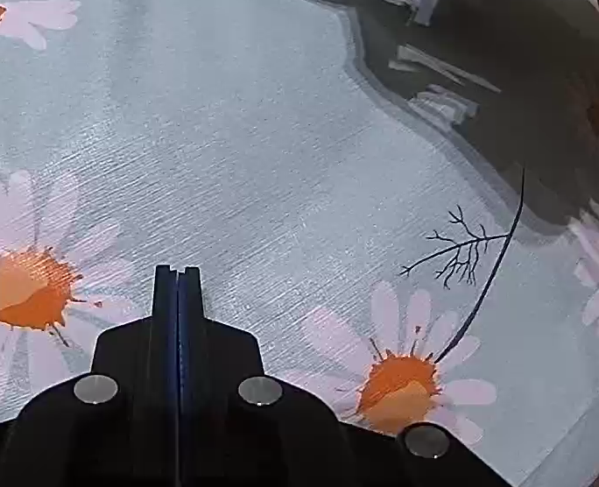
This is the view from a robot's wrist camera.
- true distance the spot at pixel (538, 170) to the spot at pixel (207, 105): 108 mm
- distance camera to the spot at pixel (538, 170): 165 mm
- the spot at pixel (289, 103) rearward offset from the spot at pixel (150, 441): 76 mm
